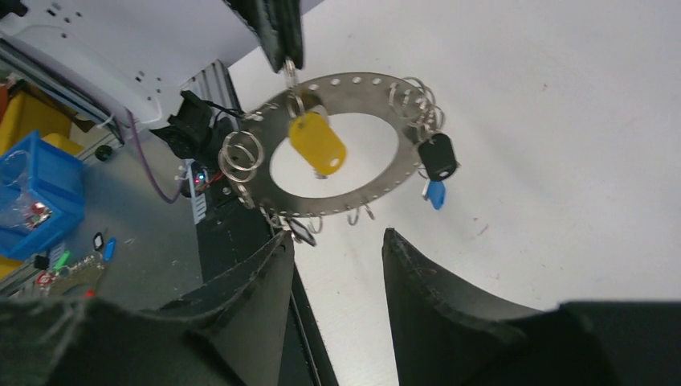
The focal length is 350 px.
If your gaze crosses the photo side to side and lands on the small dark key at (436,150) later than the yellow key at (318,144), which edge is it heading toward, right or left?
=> right
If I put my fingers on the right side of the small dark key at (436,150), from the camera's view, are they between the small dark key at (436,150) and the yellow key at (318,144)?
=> no
